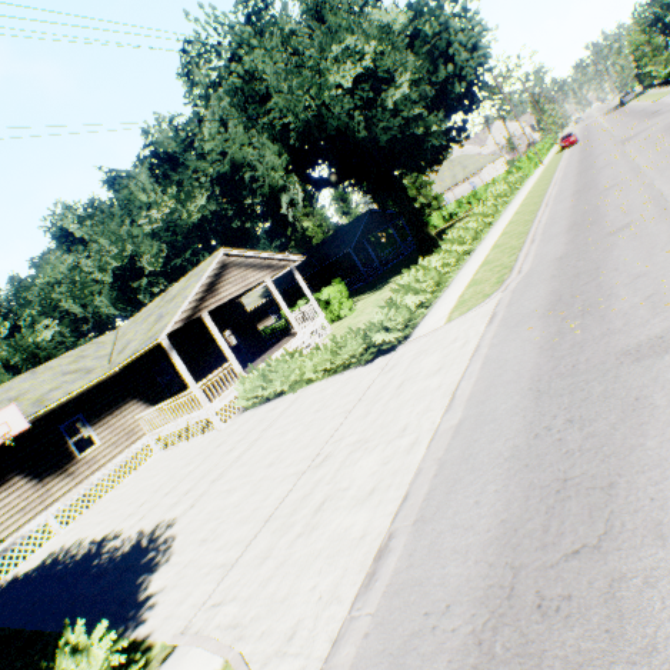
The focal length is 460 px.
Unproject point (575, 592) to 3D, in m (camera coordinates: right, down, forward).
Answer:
(2.09, 2.23, 4.30)

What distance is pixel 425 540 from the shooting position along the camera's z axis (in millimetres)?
5983

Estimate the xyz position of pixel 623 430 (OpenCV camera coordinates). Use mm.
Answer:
(3474, 1128, 5806)

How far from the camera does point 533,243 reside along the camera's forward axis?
18223 millimetres

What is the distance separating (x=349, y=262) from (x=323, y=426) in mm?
37661

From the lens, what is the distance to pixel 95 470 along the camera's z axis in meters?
19.2

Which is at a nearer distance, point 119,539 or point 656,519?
point 656,519

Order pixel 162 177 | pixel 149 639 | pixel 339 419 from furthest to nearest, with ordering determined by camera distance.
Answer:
1. pixel 162 177
2. pixel 339 419
3. pixel 149 639

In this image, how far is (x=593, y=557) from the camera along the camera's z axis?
177 inches

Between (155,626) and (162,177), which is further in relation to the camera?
(162,177)

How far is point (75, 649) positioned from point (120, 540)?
728cm

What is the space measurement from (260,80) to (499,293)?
819 inches

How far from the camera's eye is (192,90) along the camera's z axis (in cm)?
3170

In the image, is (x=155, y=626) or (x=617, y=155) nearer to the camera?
(x=155, y=626)

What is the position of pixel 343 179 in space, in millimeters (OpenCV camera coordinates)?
(594, -11823, 33695)

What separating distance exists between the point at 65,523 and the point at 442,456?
16.9m

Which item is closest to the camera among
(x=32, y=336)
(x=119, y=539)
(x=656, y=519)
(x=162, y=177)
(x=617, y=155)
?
(x=656, y=519)

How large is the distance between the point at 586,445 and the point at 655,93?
71762 mm

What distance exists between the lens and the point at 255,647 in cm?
588

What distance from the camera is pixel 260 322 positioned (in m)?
38.7

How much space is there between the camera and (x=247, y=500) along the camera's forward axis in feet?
34.3

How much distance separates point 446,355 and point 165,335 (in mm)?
11042

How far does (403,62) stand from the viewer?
965 inches
